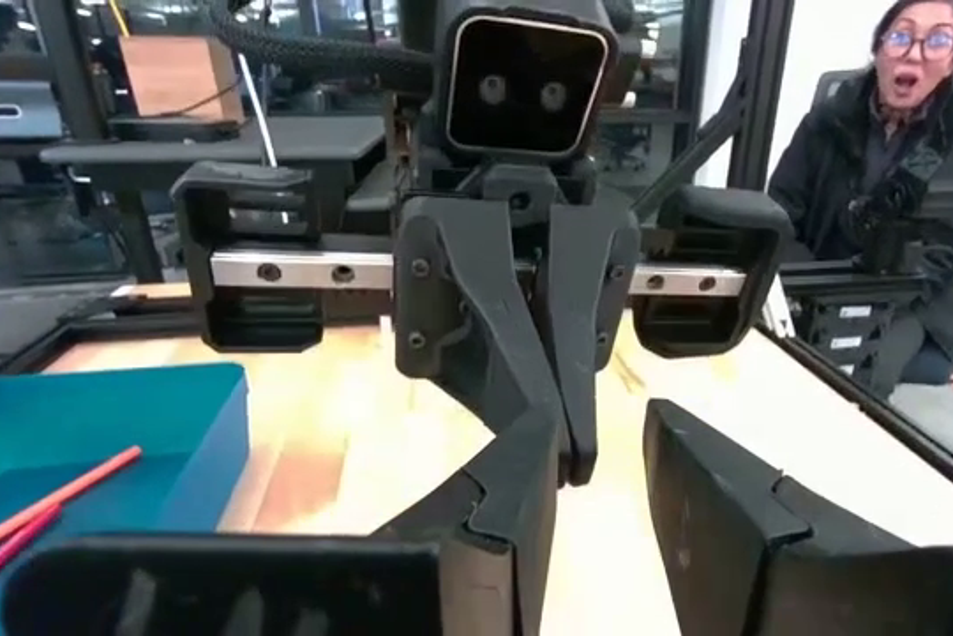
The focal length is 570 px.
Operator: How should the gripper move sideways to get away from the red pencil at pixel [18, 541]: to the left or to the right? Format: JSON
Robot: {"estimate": "right"}
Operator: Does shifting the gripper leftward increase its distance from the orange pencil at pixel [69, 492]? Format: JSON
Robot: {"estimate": false}
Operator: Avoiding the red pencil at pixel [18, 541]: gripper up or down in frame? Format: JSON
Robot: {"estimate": "up"}
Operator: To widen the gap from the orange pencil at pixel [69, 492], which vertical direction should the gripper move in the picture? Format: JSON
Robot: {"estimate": "up"}
